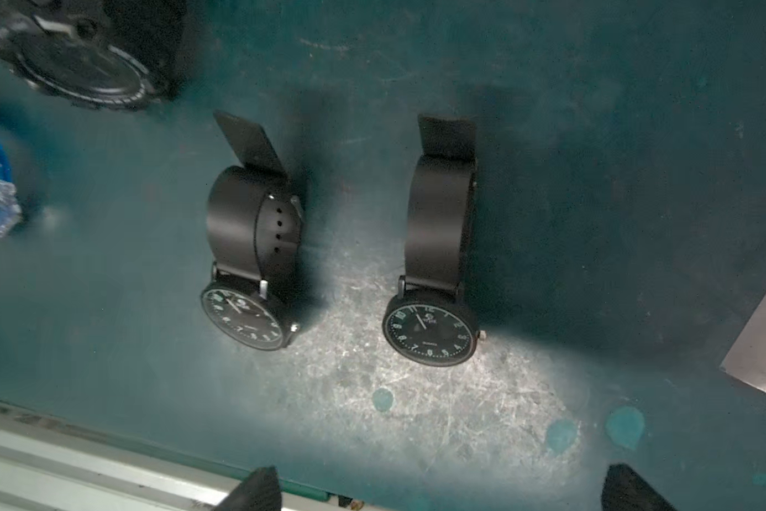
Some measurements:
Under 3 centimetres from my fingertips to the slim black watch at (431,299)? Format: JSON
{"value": false}
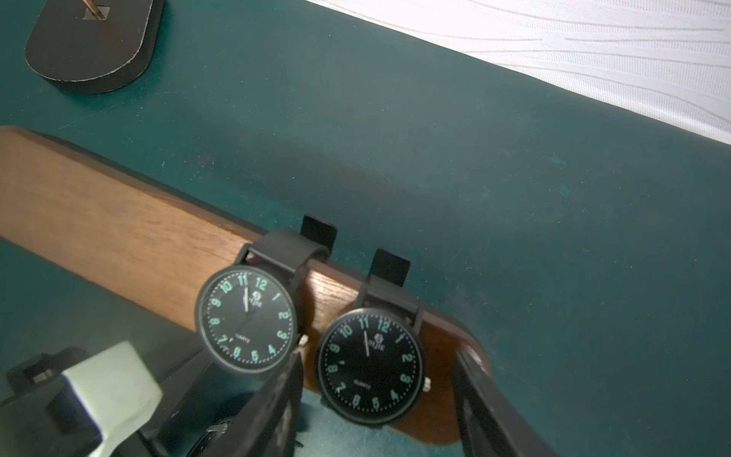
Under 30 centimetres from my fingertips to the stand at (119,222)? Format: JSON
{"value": true}
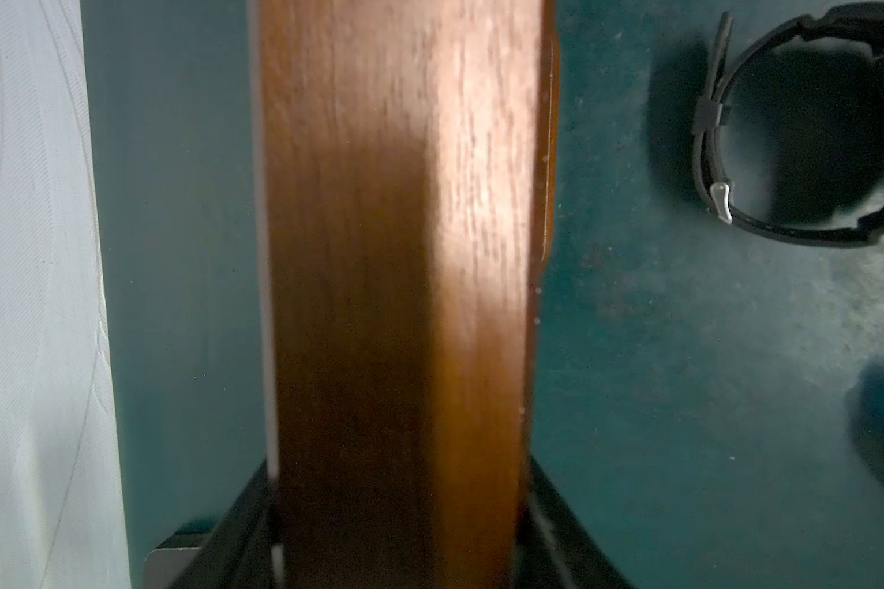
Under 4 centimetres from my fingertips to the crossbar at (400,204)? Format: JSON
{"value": false}
